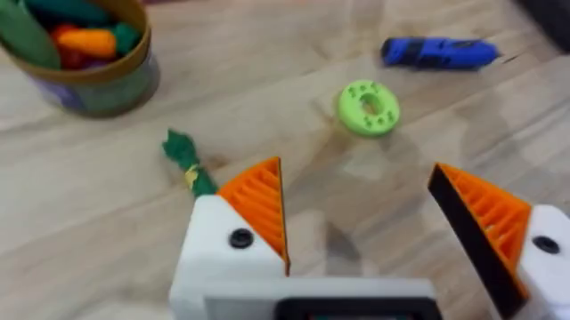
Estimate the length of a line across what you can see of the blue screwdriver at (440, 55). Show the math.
Physical size: about 4.7 cm
Edge pixels: (440, 67), (441, 37)
Size in pixels = sqrt((441 - 440)^2 + (67 - 37)^2) = 30 px
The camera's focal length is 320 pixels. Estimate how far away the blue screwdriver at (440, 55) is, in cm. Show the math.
Depth = focal length * physical size / size in pixels = 320 * 4.7 / 30 = 50.1 cm
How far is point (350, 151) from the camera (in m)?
0.453
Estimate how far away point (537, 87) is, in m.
0.603
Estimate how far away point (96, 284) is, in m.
0.323
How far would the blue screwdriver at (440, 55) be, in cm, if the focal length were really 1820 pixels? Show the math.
Depth = focal length * physical size / size in pixels = 1820 * 4.7 / 30 = 285.1 cm
